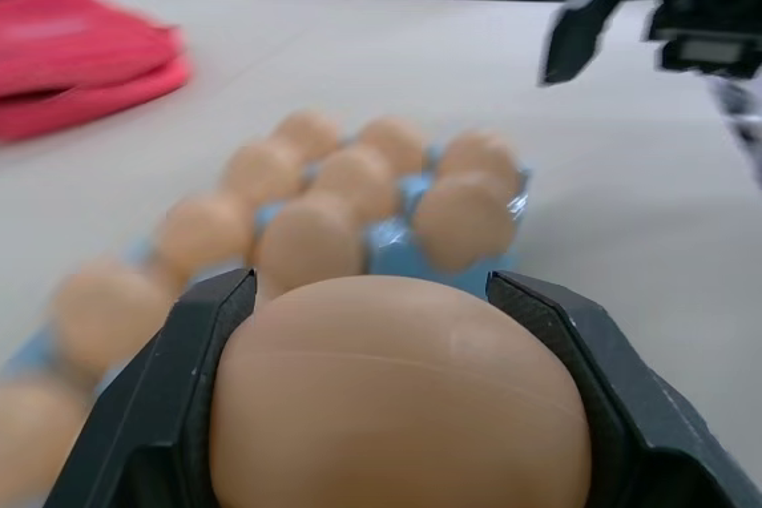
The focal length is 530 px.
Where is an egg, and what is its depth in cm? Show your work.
Position in the image: (462, 220)
Opposite edges: (416, 239), (506, 202)
Span in the image = √((506 − 416)² + (239 − 202)²) = 97 px
Real span ≈ 3.6 cm
Distance from the camera = focal length × real span ÷ span in the image = 530 × 3.6 ÷ 97 = 19.7 cm
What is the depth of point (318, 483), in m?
0.06
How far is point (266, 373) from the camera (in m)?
0.07
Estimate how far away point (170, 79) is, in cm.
42.8
